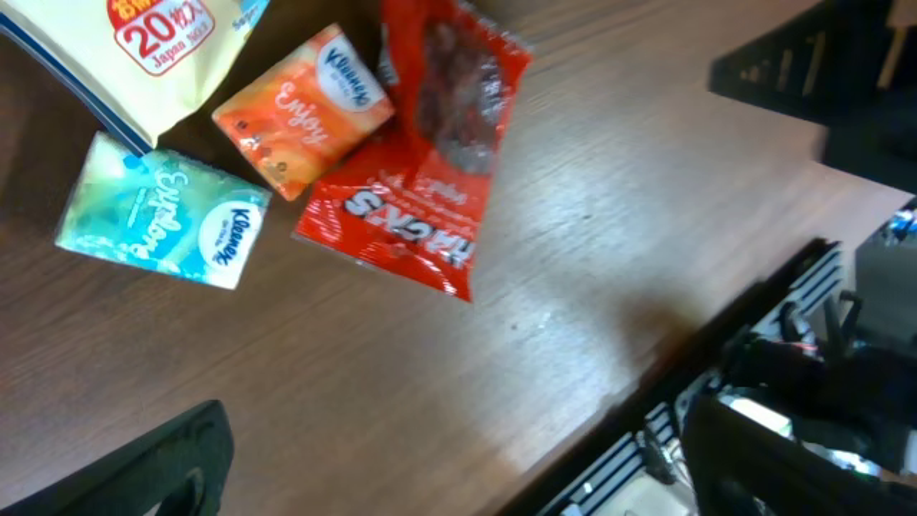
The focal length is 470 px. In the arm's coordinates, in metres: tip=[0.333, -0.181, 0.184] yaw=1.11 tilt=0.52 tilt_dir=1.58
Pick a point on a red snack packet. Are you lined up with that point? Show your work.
Red snack packet: at (396, 207)
Going straight down, the gripper lands at: (302, 245)
Error right in the image: about 0.041 m
Error up in the image: about 0.026 m
Image right, in the arm's axes = (cos(yaw), sin(yaw)) = (cos(1.11), sin(1.11)) = (0.445, 0.896)
Image up, in the arm's axes = (-sin(yaw), cos(yaw)) = (-0.896, 0.445)
Move = error right * image right + error up * image up = 0.041 * (0.445, 0.896) + 0.026 * (-0.896, 0.445) = (-0.005, 0.048) m
Goal = tip + move = (0.333, -0.181) + (-0.005, 0.048) = (0.328, -0.133) m
Length of the move = sqrt((-0.005)^2 + 0.048^2) = 0.048 m
Lined up (within 0.02 m)? 0.048 >= 0.02, so no
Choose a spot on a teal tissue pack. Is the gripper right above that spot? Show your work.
Teal tissue pack: at (164, 215)
Going straight down, the gripper lands at: (302, 245)
Error right in the image: about -0.064 m
Error up in the image: about 0.025 m
Image right, in the arm's axes = (cos(yaw), sin(yaw)) = (cos(1.11), sin(1.11)) = (0.445, 0.896)
Image up, in the arm's axes = (-sin(yaw), cos(yaw)) = (-0.896, 0.445)
Move = error right * image right + error up * image up = -0.064 * (0.445, 0.896) + 0.025 * (-0.896, 0.445) = (-0.051, -0.046) m
Goal = tip + move = (0.333, -0.181) + (-0.051, -0.046) = (0.282, -0.227) m
Length of the move = sqrt((-0.051)^2 + (-0.046)^2) = 0.069 m
Lined up (within 0.02 m)? 0.069 >= 0.02, so no
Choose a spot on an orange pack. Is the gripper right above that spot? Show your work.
Orange pack: at (307, 112)
Going straight down, the gripper lands at: (302, 245)
Error right in the image: about 0.002 m
Error up in the image: about 0.072 m
Image right, in the arm's axes = (cos(yaw), sin(yaw)) = (cos(1.11), sin(1.11)) = (0.445, 0.896)
Image up, in the arm's axes = (-sin(yaw), cos(yaw)) = (-0.896, 0.445)
Move = error right * image right + error up * image up = 0.002 * (0.445, 0.896) + 0.072 * (-0.896, 0.445) = (-0.064, 0.034) m
Goal = tip + move = (0.333, -0.181) + (-0.064, 0.034) = (0.269, -0.147) m
Length of the move = sqrt((-0.064)^2 + 0.034^2) = 0.072 m
Lined up (within 0.02 m)? 0.072 >= 0.02, so no
